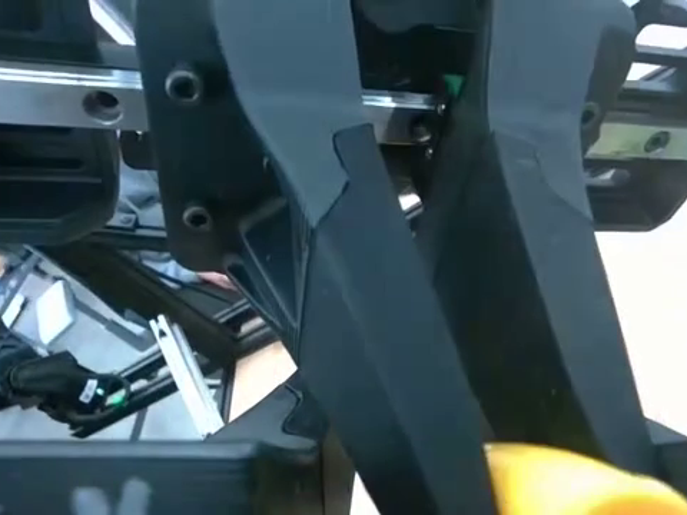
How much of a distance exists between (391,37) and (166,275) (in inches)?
17.72

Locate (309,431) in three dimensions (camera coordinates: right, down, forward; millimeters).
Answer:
(-4, 23, 62)

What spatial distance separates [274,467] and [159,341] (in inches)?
19.44

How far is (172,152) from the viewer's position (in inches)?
3.20

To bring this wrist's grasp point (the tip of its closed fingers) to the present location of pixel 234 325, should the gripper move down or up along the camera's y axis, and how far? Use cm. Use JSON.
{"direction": "down", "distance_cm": 6.2}

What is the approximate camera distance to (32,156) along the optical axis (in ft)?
0.343

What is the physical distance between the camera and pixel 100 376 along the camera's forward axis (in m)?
0.647

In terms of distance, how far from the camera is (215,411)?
19.32 inches

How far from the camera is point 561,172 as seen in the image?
0.213ft

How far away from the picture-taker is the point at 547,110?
2.78 inches

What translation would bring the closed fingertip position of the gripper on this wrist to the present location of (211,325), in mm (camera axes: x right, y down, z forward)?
(-163, 57, 417)

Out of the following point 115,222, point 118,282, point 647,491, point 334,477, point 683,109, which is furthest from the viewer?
point 118,282

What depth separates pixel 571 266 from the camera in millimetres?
56

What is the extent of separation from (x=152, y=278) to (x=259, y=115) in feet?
1.491

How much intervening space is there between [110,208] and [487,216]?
0.278 feet

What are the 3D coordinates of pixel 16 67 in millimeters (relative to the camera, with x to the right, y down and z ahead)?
(-58, -34, 85)

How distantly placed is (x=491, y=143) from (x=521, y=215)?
0.042ft

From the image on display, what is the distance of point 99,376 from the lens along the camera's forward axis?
0.645 metres

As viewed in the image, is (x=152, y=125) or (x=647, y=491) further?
(x=152, y=125)

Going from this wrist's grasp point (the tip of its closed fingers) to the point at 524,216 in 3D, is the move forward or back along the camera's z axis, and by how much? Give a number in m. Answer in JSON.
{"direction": "back", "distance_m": 0.050}

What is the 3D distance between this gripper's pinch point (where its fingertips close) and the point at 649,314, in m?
0.278

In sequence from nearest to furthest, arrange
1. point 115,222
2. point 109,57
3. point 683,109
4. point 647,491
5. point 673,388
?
point 647,491 < point 109,57 < point 683,109 < point 673,388 < point 115,222

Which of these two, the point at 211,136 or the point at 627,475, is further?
the point at 211,136

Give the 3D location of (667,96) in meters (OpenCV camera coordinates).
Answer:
(0.080, -0.040, 0.110)

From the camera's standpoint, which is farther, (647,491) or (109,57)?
(109,57)

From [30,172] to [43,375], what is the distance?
60.7 centimetres

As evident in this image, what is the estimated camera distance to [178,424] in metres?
1.932
